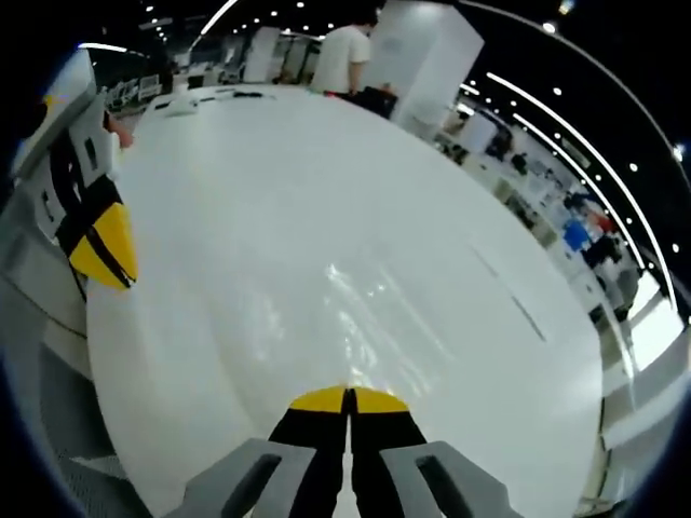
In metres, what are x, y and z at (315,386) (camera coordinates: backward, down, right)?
(-0.171, 0.093, -0.025)

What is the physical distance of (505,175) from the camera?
5.397ft

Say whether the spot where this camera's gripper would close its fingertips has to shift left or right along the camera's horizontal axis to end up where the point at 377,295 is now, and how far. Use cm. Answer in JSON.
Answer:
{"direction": "right", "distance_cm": 2.3}

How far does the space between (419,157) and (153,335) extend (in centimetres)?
84.6

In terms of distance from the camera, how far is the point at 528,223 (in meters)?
2.709

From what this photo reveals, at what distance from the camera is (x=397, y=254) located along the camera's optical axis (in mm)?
309

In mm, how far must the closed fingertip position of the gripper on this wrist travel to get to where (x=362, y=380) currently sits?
71

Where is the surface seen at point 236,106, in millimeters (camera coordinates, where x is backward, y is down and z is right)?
(-584, -600, -390)

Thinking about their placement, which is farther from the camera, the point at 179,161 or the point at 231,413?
the point at 179,161

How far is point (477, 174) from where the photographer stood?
65.28 inches

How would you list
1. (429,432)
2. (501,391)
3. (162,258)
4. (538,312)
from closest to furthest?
(429,432) → (162,258) → (501,391) → (538,312)

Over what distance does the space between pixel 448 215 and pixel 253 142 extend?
45.3cm

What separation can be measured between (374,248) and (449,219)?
24.8 cm

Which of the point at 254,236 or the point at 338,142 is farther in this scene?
the point at 338,142

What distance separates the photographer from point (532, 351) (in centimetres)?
28.3

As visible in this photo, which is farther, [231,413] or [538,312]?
[538,312]

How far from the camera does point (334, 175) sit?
15.64 inches

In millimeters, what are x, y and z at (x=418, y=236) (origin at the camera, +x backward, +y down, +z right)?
(-355, -60, 117)

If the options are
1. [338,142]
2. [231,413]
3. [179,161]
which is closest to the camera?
[231,413]

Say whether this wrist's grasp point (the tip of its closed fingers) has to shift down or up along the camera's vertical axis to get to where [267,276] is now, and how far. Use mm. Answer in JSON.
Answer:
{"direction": "up", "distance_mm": 52}

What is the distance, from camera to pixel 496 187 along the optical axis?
5.297ft

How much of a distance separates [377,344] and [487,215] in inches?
23.25

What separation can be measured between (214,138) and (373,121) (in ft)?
2.500

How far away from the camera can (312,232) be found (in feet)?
0.925

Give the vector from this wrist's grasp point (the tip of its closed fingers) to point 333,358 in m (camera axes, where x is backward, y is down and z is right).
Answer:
(-0.064, 0.019, -0.023)

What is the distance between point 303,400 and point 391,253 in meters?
0.249

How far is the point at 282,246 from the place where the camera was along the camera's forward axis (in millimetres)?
252
